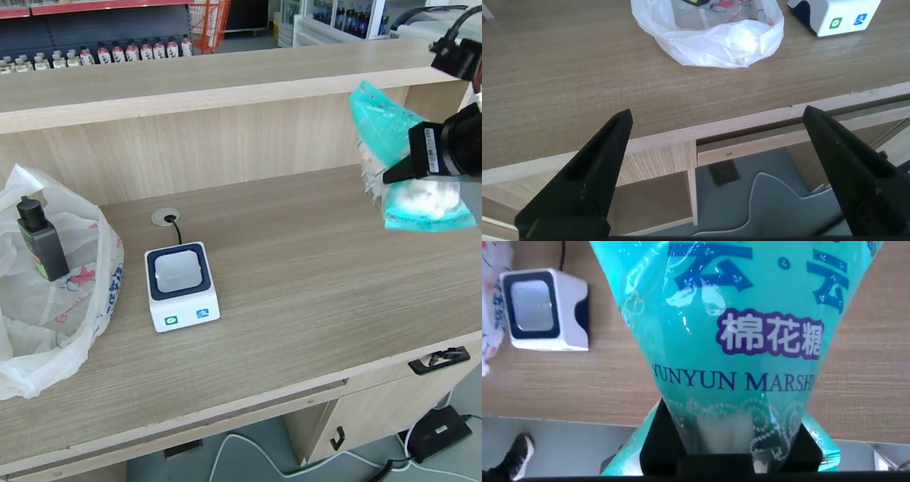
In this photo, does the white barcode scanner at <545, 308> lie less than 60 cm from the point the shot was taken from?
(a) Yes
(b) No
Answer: a
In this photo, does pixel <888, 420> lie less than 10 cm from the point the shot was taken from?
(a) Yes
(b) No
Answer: b
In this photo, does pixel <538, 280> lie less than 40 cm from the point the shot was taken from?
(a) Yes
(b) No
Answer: a
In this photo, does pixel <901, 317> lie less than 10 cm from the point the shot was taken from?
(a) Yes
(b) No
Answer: b
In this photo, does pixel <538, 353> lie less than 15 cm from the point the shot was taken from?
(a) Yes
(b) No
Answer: b
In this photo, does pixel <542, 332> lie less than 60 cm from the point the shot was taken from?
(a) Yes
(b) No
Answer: a
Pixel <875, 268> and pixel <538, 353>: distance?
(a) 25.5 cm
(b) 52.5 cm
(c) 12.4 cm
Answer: b
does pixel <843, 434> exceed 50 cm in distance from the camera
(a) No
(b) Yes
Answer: a
